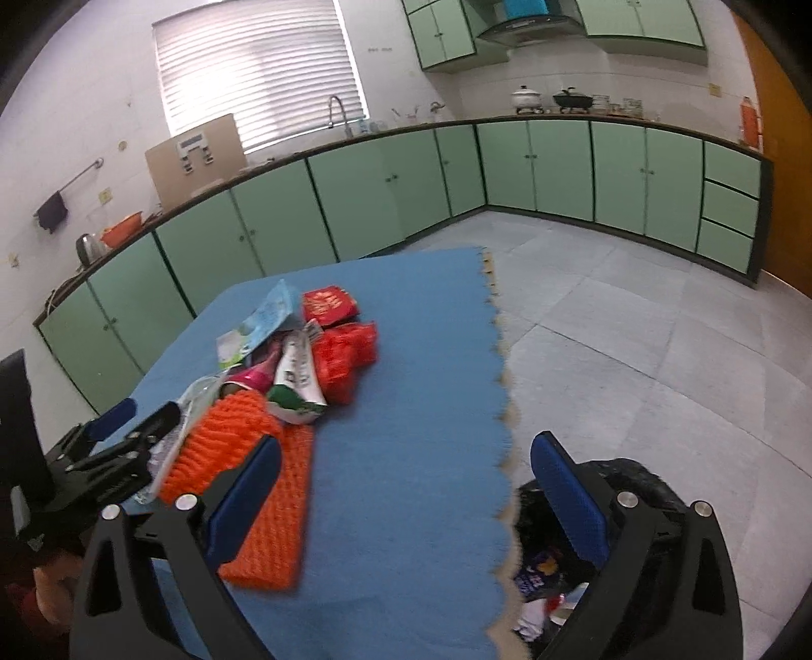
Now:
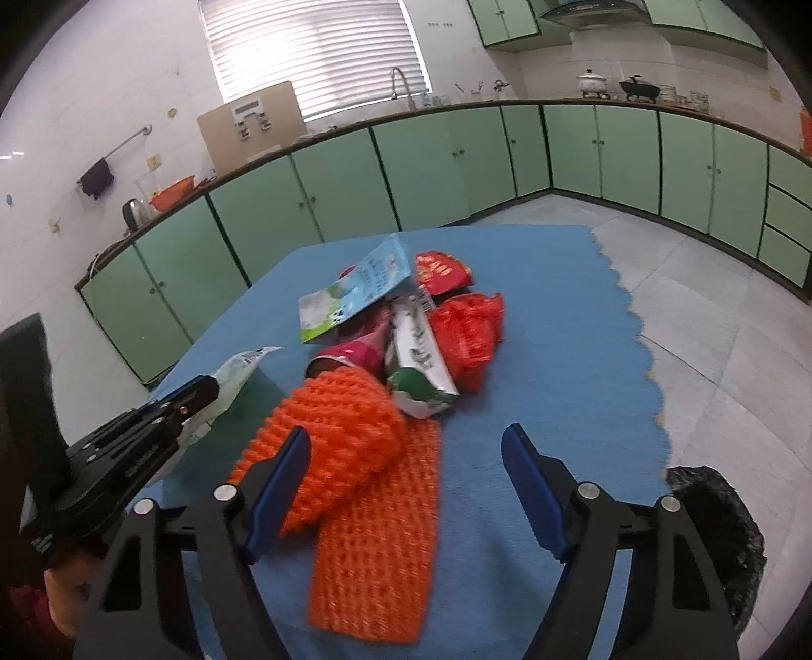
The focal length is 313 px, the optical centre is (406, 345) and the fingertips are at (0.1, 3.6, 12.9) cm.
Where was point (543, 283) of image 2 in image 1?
[421, 306]
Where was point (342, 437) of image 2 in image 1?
[239, 441]
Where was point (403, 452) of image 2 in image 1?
[281, 450]
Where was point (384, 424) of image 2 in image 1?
[267, 431]
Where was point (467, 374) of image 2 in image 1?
[335, 389]
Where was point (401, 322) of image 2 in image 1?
[286, 350]
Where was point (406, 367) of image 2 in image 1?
[278, 385]
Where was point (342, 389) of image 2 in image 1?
[240, 407]
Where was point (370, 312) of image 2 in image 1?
[267, 345]
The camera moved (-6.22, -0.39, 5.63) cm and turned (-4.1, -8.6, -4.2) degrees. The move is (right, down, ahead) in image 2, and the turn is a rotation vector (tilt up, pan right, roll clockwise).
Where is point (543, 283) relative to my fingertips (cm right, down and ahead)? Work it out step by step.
Match in image 1: (421, 306)
Lens distortion: too large to triangulate
Depth by eye ≈ 28.9 cm
Right of the camera ≈ 13.8 cm
Down from the camera ≈ -6.3 cm
Offset = (right, down, depth) − fingertips = (13.8, -6.3, 28.9) − (0.1, 3.6, 12.9) = (13.7, -9.9, 16.0) cm
If I closed now, would that point be between the fingertips? no
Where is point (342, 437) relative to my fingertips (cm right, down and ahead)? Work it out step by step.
Match in image 1: (239, 441)
Lens distortion: too large to triangulate
Depth by eye ≈ 14.6 cm
Right of the camera ≈ -3.1 cm
Down from the camera ≈ 4.5 cm
Offset = (right, down, depth) − fingertips = (-3.1, 4.5, 14.6) − (0.1, 3.6, 12.9) = (-3.2, 0.9, 1.7) cm
If I closed now, would that point be between the fingertips? maybe
